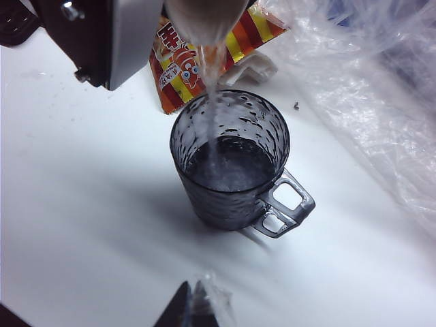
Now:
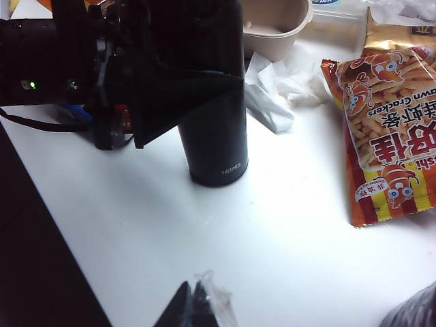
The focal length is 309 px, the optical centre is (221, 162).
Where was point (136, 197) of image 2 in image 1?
out of view
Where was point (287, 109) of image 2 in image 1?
hidden
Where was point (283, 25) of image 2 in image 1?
out of view
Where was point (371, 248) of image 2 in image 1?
hidden
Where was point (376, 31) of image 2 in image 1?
out of view
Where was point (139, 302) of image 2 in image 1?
out of view
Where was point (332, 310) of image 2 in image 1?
[153, 183]
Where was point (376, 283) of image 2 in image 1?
hidden
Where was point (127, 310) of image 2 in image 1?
out of view
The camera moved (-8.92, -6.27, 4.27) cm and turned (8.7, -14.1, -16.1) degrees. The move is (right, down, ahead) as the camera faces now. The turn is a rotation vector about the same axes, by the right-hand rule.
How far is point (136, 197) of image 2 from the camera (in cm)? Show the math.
Same point in image 1: out of view, so can't triangulate
Depth by eye ≈ 32.3 cm
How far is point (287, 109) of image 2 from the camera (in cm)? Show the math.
Same point in image 1: hidden, so can't triangulate
Depth by eye ≈ 35.6 cm
